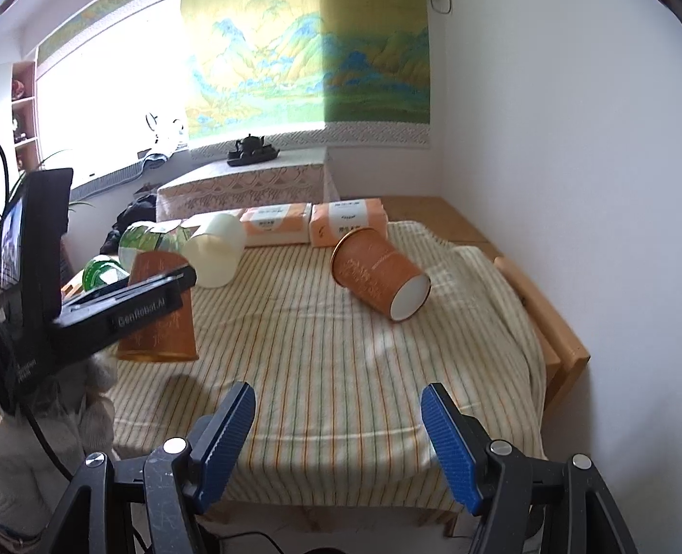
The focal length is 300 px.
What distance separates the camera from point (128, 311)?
124 mm

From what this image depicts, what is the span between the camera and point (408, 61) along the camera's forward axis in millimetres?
1399

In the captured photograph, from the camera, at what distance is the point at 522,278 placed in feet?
1.339

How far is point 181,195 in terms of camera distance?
109.1 centimetres

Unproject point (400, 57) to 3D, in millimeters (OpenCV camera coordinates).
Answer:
(349, -1311, 1385)

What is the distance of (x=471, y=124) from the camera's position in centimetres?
125.9

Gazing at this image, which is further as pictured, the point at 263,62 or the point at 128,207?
the point at 263,62

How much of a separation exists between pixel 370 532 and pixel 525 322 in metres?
0.752

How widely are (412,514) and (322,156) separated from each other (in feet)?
4.606

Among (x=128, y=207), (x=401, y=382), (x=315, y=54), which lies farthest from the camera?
(x=315, y=54)

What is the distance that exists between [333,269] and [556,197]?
85.9cm

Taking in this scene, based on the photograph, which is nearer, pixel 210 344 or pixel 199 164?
pixel 210 344

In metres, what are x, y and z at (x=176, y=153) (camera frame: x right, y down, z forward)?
(-1.050, -0.829, 1.604)

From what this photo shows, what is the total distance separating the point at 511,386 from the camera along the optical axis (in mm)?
204

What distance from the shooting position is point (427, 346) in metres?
0.248

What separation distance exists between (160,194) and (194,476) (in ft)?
4.332

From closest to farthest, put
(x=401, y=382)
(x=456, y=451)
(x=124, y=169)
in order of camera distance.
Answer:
(x=456, y=451), (x=401, y=382), (x=124, y=169)

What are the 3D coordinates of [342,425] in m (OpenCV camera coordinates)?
(0.001, 0.105, 0.193)

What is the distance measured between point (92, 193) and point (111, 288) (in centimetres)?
235.9

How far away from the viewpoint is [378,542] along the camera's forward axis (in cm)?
58.2

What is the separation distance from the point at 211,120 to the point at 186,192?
78.8 cm

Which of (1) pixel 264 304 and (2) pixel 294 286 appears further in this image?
(2) pixel 294 286

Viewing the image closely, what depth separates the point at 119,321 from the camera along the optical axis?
4.65 inches
